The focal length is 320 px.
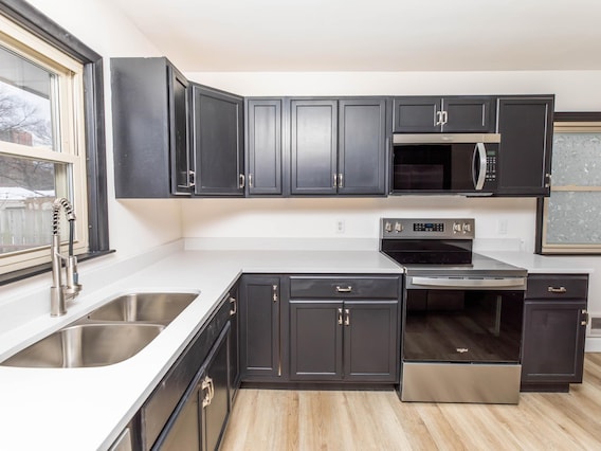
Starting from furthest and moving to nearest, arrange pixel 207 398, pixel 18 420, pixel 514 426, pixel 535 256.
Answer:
pixel 535 256
pixel 514 426
pixel 207 398
pixel 18 420

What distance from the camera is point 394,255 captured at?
248 centimetres

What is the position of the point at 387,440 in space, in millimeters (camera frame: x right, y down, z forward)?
(484, 1193, 1792)

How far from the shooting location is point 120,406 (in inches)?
29.2

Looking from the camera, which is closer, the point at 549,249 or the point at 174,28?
the point at 174,28

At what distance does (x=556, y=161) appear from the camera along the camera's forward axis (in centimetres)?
269

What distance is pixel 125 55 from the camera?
188 centimetres

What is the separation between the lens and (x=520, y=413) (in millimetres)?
2013

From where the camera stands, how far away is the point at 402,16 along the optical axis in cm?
185

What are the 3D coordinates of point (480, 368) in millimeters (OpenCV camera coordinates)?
(1161, 922, 2072)

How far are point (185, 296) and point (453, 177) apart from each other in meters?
1.91

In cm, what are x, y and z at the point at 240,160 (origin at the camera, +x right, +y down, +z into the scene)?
(-43, -47, 235)

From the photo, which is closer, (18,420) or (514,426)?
(18,420)

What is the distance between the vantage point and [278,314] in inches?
85.2

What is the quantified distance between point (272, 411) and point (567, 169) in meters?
2.99

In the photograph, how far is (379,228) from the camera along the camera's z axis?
8.83 feet

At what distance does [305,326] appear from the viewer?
2162 mm

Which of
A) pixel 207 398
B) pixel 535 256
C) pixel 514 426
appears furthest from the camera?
pixel 535 256

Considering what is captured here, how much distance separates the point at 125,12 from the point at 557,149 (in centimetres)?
328

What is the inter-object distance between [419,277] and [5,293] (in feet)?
6.51

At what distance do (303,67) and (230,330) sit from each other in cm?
202

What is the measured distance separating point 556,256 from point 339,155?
2049 millimetres

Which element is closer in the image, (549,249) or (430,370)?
(430,370)
